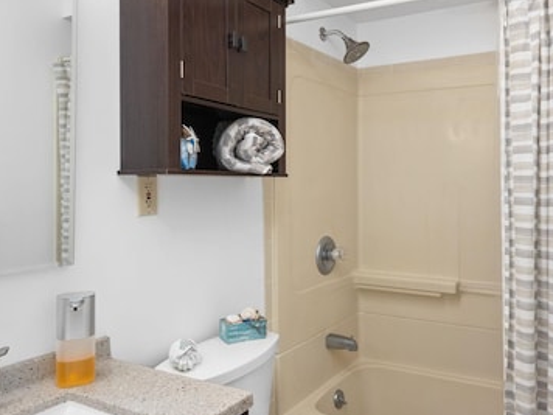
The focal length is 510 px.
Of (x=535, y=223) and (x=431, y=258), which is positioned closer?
(x=535, y=223)

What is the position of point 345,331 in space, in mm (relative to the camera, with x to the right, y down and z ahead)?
(357, 638, 2557)

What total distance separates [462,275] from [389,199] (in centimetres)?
54

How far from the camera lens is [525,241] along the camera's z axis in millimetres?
1484

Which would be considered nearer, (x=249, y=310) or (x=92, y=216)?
(x=92, y=216)

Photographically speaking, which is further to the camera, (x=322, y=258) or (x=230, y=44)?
(x=322, y=258)

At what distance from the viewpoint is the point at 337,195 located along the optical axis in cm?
250

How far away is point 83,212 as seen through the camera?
1.39 metres

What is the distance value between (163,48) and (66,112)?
283 mm

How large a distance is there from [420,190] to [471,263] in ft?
1.46

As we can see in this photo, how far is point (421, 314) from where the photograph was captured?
251cm

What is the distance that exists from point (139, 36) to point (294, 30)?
2.95 feet

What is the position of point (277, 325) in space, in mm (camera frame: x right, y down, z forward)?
(8, 481, 2060)

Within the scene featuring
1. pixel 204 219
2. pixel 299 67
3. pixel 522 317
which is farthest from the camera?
pixel 299 67

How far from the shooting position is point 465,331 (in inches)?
93.3

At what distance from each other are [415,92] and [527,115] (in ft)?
3.47

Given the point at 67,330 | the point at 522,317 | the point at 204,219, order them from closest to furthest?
the point at 67,330 < the point at 522,317 < the point at 204,219

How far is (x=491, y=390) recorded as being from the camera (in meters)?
2.26

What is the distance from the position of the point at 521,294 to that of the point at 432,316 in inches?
40.6

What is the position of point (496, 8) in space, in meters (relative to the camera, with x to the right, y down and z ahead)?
(1.00, -0.90, 2.28)

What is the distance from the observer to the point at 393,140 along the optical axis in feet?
8.53

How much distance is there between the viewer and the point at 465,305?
238cm

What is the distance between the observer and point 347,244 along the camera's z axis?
2.59 meters
